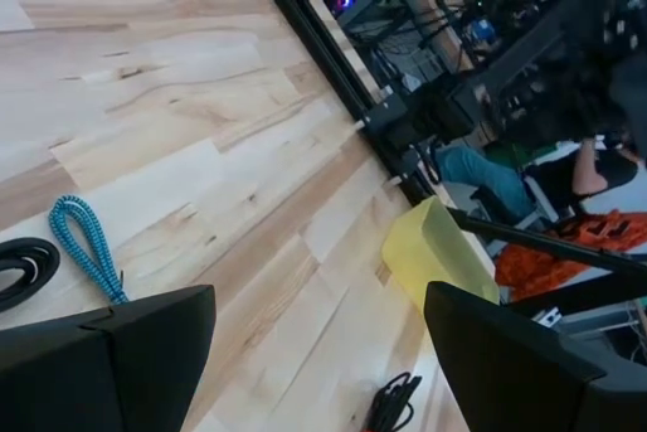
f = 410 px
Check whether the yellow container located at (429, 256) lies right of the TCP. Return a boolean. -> true
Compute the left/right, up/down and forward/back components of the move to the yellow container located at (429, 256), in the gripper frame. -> 175 mm to the right, then 149 mm down, then 373 mm forward
